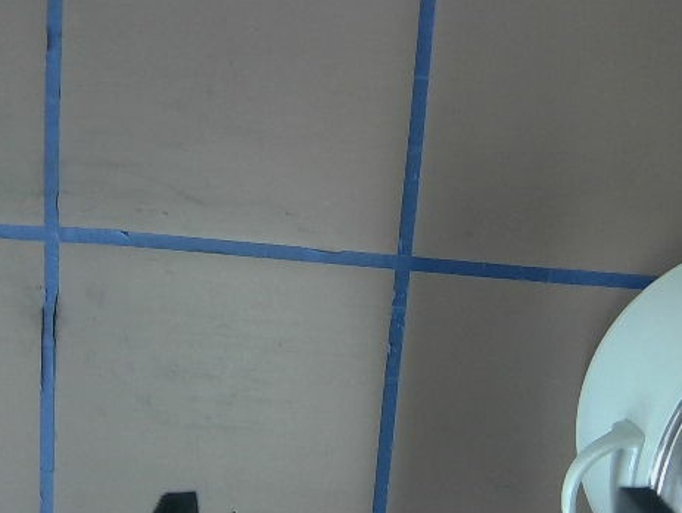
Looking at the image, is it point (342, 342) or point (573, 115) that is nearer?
point (573, 115)

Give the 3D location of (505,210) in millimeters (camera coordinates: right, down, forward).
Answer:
(109, -31, 448)

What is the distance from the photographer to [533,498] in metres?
0.48

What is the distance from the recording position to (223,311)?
1.538 feet

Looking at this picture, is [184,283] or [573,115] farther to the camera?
[184,283]

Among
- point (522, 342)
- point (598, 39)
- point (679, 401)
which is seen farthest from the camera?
point (522, 342)

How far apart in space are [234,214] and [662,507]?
0.36m

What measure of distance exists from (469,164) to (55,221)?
0.923ft

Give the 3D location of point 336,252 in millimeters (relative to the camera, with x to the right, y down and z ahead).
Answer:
(-3, -2, 458)

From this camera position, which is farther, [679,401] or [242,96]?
[242,96]

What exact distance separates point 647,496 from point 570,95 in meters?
0.35

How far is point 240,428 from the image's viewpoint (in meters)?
0.48

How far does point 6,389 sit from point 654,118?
478mm

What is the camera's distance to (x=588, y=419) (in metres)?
0.43

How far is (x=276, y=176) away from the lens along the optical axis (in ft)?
1.49

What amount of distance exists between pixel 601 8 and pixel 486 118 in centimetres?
9.8

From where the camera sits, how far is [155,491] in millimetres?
491

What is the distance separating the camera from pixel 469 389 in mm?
467

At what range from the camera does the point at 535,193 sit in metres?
0.45

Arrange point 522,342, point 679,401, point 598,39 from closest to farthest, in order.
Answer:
point 679,401 → point 598,39 → point 522,342

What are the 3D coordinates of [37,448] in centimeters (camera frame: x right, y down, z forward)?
(-21.8, 13.8, 49.2)

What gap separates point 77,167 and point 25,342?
0.13 meters

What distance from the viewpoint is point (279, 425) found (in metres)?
0.48
